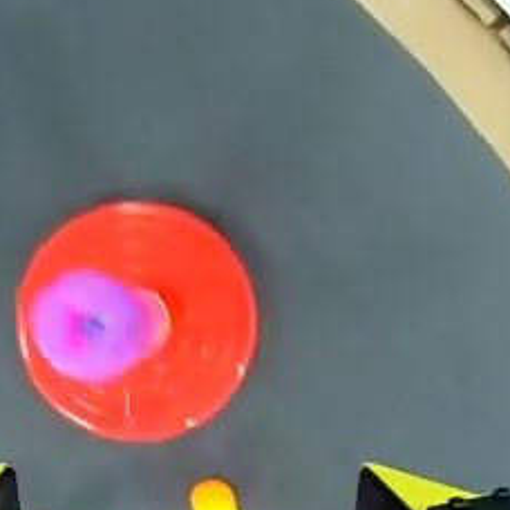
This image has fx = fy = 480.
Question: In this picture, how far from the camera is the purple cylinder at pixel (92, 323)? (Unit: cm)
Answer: Approximately 13.4 centimeters.

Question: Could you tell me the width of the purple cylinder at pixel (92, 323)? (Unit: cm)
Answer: Approximately 3.8 centimeters.

